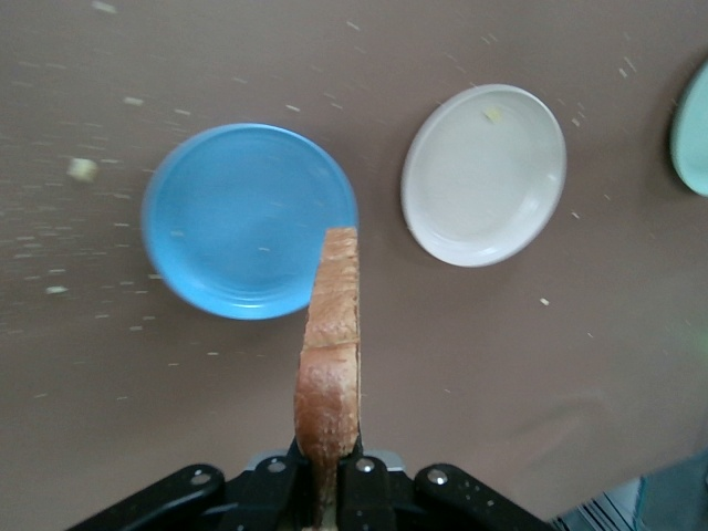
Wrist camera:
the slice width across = 0.016 metres.
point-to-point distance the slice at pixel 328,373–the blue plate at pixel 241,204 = 0.338 metres.
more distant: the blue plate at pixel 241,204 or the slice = The blue plate.
